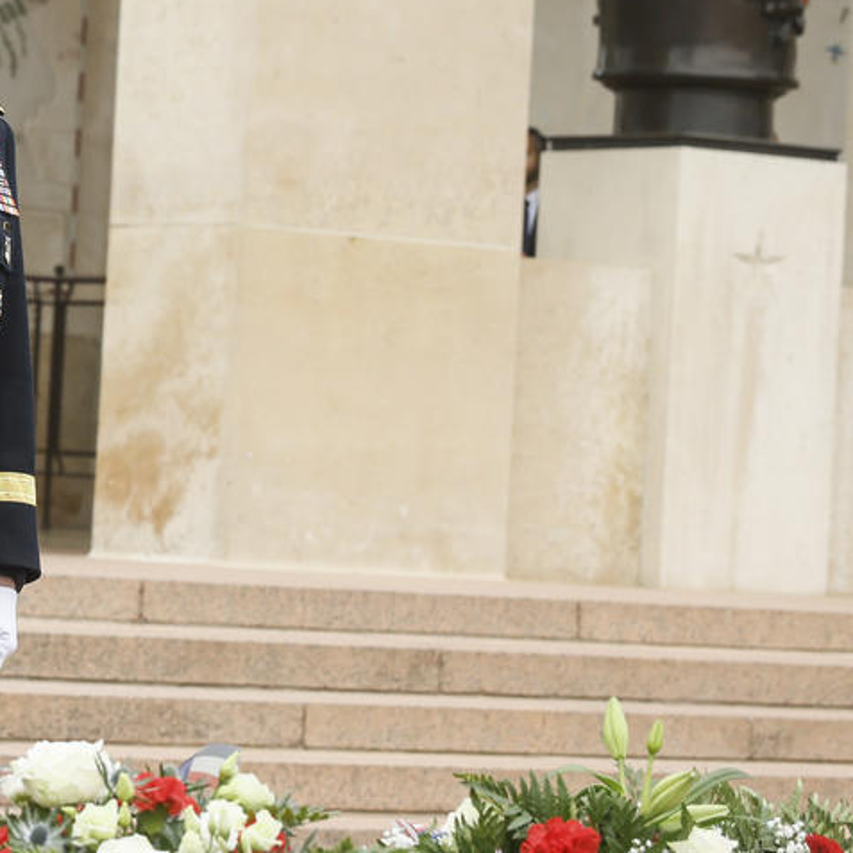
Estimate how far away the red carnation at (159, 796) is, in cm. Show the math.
Opposite edges: (134, 790), (194, 799)
Real span ~ 6.8 cm
Span in pixels = sqrt((194 - 134)**2 + (799 - 790)**2) = 61 px
Focal length ~ 5550 px
Depth = focal length * real span / span in pixels = 5550 * 6.8 / 61 = 618.7 cm
